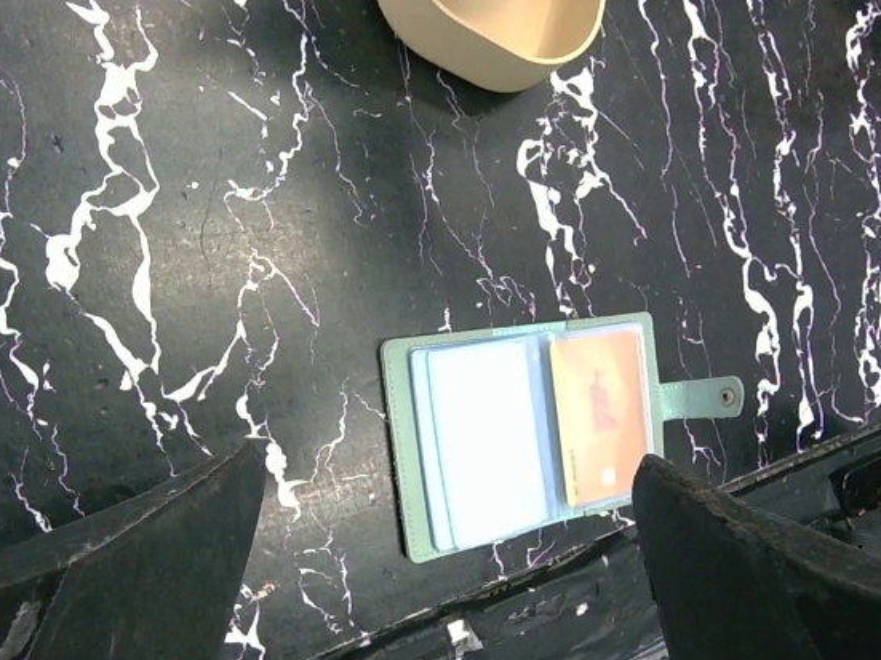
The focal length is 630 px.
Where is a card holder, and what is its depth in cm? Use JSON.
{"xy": [522, 427], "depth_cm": 30.9}
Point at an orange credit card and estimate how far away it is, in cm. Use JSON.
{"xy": [600, 376], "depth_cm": 32.9}
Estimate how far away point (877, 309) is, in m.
0.447
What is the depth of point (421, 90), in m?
0.293
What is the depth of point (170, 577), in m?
0.102
